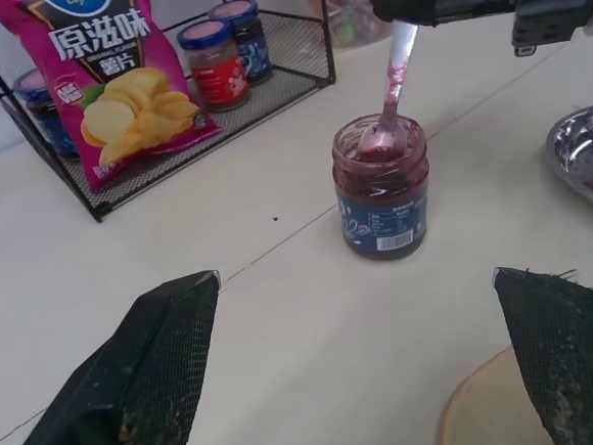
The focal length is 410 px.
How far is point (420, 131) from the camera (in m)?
0.234
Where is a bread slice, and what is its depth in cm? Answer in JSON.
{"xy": [496, 444], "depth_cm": 17.9}
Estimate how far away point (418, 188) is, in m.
0.238
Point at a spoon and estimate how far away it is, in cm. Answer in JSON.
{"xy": [382, 142], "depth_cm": 23.3}
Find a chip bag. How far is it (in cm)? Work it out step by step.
Position in the image: (110, 69)
Endpoints: (52, 96), (164, 35)
Size in the image = √((164 − 52)² + (96 − 35)²) = 128 px
Physical size ≈ 10.6 cm
Depth = focal length × physical size ÷ size in the image = 410 × 10.6 ÷ 128 = 34.0 cm
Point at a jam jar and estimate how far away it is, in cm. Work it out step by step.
Position in the image: (382, 186)
Endpoints: (335, 186), (426, 186)
Size in the image = 426 − 335 = 91 px
Physical size ≈ 5.4 cm
Depth = focal length × physical size ÷ size in the image = 410 × 5.4 ÷ 91 = 24.3 cm
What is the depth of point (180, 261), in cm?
30.6
